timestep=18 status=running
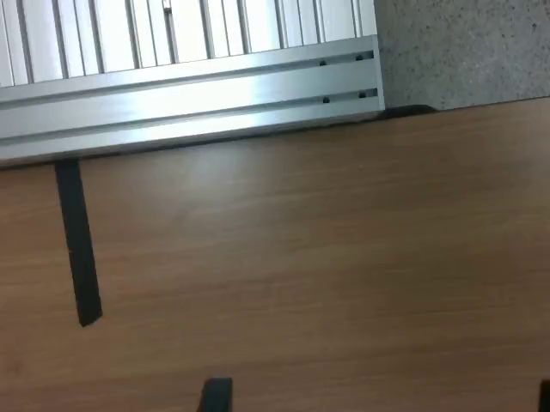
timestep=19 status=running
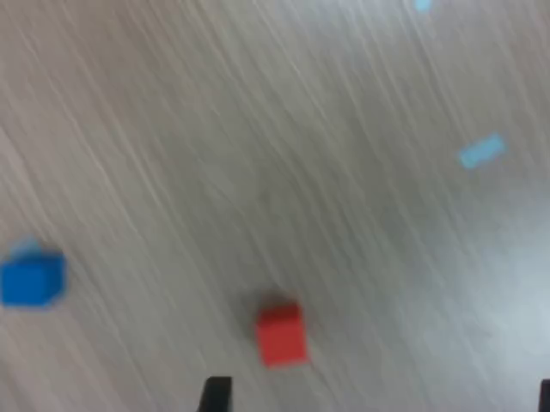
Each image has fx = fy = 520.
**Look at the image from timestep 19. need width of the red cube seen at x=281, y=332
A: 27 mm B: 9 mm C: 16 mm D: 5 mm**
A: 27 mm

